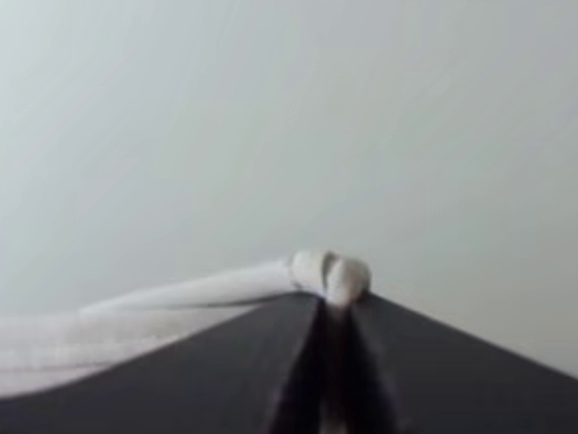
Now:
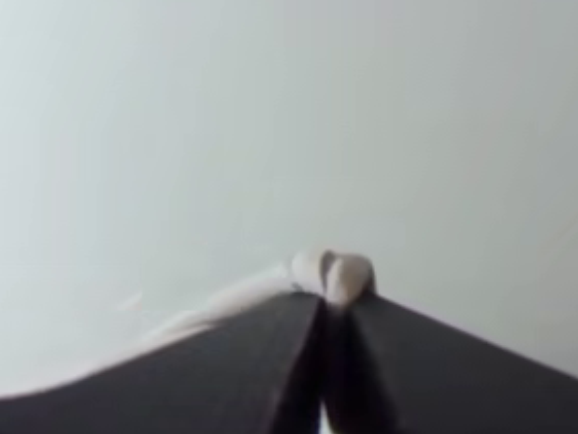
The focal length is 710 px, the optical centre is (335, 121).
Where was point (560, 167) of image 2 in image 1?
hidden
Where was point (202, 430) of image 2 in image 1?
on the gripper
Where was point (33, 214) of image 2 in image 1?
out of view
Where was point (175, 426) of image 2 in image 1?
on the gripper
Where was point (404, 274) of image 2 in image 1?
out of view
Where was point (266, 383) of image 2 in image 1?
on the gripper
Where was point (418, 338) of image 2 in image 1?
on the gripper
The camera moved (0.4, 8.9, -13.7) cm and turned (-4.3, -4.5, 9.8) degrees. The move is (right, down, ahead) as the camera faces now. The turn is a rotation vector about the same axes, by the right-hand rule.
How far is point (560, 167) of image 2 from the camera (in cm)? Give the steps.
Same point in image 1: hidden, so can't triangulate
Estimated depth: about 60.3 cm
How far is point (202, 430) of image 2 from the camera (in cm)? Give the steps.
Same point in image 1: it moves with the camera, so can't triangulate
Estimated depth: about 4.8 cm
